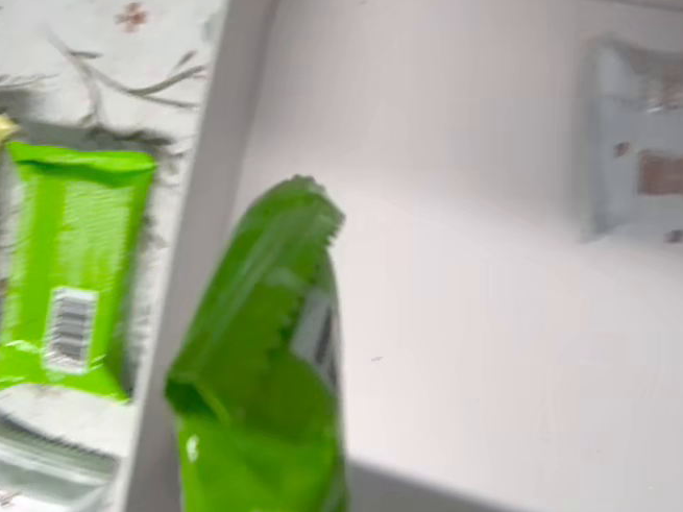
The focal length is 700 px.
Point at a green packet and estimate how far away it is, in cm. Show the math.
Position in the image: (87, 190)
Edge pixels: (12, 266), (130, 276)
Size in the image = √((130 - 12)² + (276 - 266)²) = 118 px
True size ≈ 4.2 cm
Distance from the camera = focal length × true size / size in the image = 700 × 4.2 / 118 = 24.9 cm
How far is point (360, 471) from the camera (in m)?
0.226
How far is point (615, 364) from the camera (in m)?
0.212
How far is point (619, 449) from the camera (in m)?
0.211
